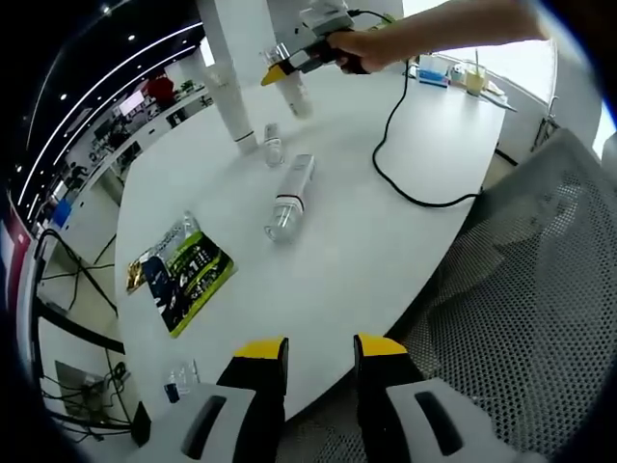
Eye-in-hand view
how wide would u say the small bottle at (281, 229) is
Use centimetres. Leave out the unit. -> 3.0
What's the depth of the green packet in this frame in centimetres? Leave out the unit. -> 20.5
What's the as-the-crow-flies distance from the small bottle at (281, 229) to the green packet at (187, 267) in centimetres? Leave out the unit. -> 12.9
